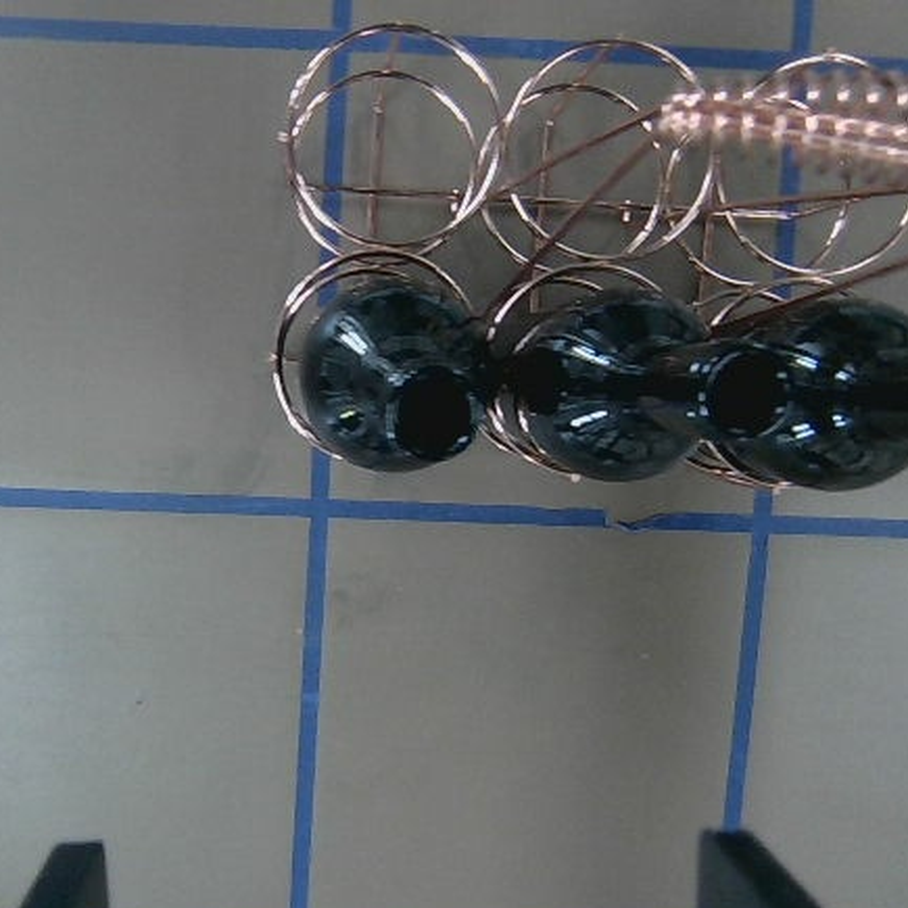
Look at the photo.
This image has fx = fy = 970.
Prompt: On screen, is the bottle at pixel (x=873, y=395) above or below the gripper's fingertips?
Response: The bottle at pixel (x=873, y=395) appears above the gripper's fingertips in the picture.

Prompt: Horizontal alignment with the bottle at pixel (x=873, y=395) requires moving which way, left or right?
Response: The bottle at pixel (x=873, y=395)? right.

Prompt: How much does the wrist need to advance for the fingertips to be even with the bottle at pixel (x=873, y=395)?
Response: 18.0 centimetres.

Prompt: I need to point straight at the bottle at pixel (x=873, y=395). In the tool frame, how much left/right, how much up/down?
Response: You'd move 17.5 centimetres to the right and 7.4 centimetres up.

